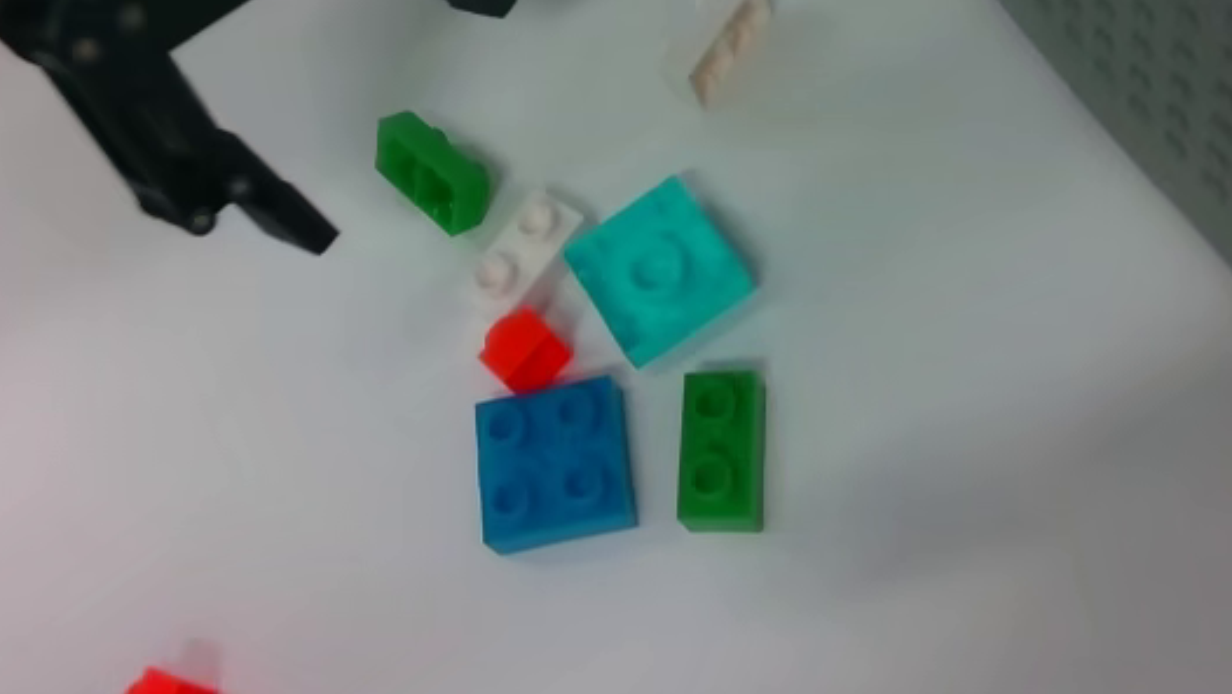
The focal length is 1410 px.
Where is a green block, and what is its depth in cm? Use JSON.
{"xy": [436, 172], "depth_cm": 33.5}
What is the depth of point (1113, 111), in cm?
28.3
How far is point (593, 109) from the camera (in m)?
0.349
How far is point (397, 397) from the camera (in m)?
0.327
